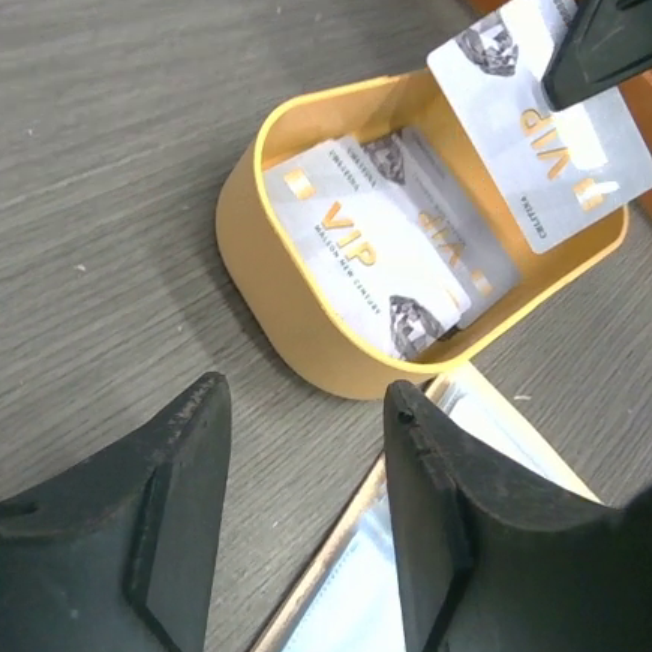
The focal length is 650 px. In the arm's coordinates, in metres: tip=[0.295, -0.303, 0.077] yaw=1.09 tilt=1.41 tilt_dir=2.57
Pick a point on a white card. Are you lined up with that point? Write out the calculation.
White card: at (570, 164)
Going straight down, the gripper lands at: (211, 460)
Error right in the image ≈ 0.103 m
Error up in the image ≈ 0.106 m
Image right, in the arm's axes = (cos(yaw), sin(yaw)) = (cos(1.09), sin(1.09)) = (0.462, 0.887)
Image up, in the arm's axes = (-sin(yaw), cos(yaw)) = (-0.887, 0.462)
Move = error right * image right + error up * image up = 0.103 * (0.462, 0.887) + 0.106 * (-0.887, 0.462) = (-0.046, 0.140) m
Target = tip + move = (0.295, -0.303) + (-0.046, 0.140) = (0.249, -0.163) m
Length of the move = sqrt((-0.046)^2 + 0.140^2) = 0.147 m
Lined up (within 0.02 m)? 0.147 >= 0.02, so no
